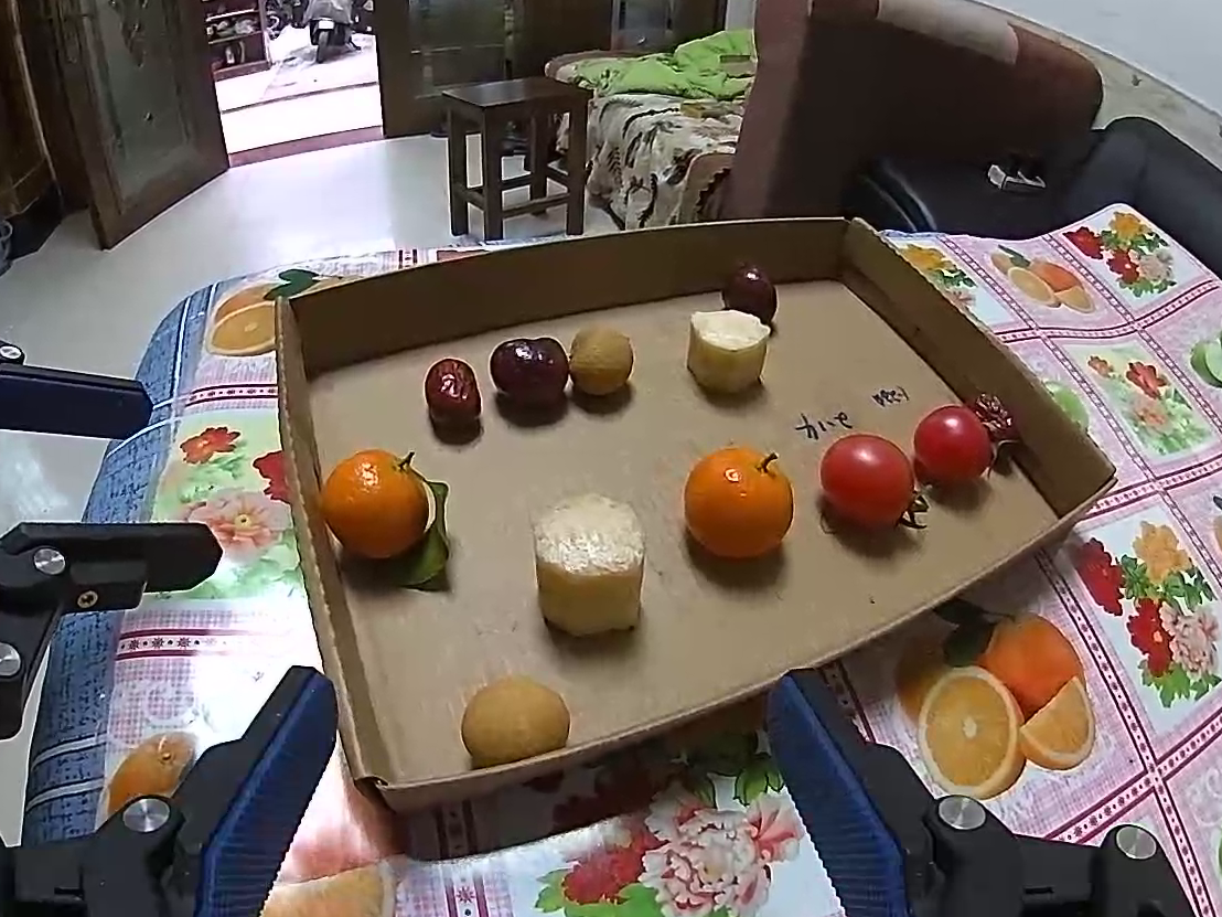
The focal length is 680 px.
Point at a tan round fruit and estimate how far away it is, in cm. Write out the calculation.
Location: (515, 718)
Edges: (461, 734), (563, 703)
Size in pixels = √((563 − 461)² + (734 − 703)²) = 107 px
True size ≈ 2.7 cm
Distance from the camera = focal length × true size ÷ size in pixels = 680 × 2.7 ÷ 107 = 17.2 cm
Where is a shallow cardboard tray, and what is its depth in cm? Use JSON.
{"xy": [870, 340], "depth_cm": 30.9}
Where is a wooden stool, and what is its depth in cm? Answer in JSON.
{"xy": [515, 100], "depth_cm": 163.5}
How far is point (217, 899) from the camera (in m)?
0.064
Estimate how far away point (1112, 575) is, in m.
0.220
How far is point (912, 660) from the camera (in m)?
0.200
